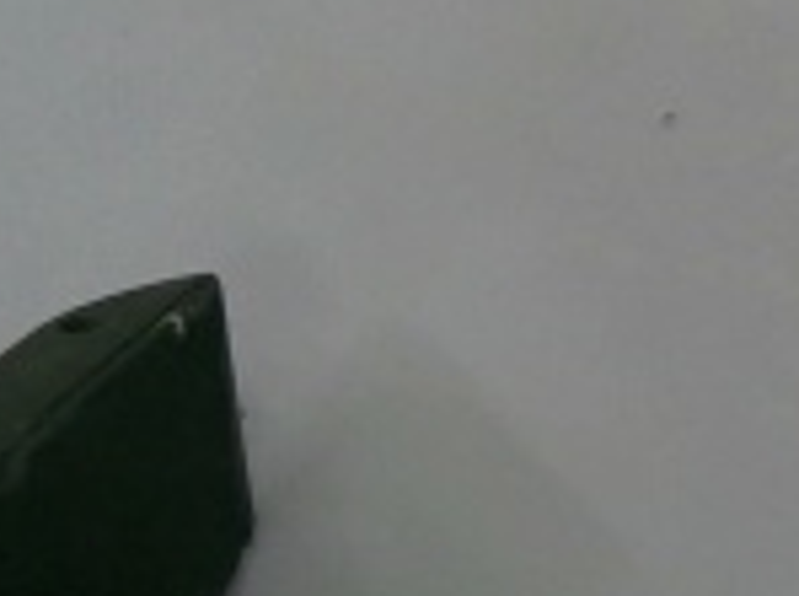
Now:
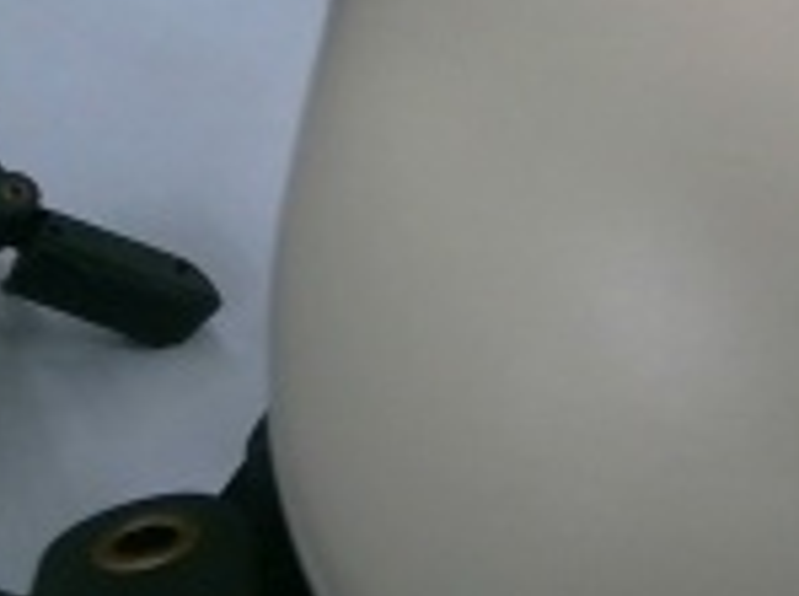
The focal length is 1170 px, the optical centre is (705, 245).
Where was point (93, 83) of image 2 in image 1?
out of view
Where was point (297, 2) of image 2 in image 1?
out of view
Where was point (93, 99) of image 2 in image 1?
out of view
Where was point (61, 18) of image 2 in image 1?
out of view
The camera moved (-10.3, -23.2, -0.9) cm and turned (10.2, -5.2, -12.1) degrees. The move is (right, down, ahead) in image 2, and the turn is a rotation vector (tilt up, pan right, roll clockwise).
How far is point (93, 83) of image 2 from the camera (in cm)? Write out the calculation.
Match in image 1: out of view, so can't triangulate
Estimated depth ≈ 32.0 cm
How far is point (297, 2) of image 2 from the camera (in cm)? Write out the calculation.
Match in image 1: out of view, so can't triangulate
Estimated depth ≈ 34.1 cm
